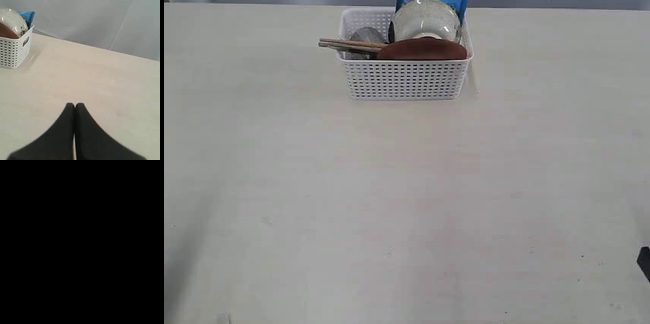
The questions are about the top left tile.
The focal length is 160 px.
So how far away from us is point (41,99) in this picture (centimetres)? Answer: around 36.7 centimetres
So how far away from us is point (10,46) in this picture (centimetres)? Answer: around 38.9 centimetres
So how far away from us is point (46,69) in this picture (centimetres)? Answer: around 46.5 centimetres
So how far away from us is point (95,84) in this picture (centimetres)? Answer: around 45.8 centimetres
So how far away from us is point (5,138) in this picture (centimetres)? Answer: around 27.5 centimetres
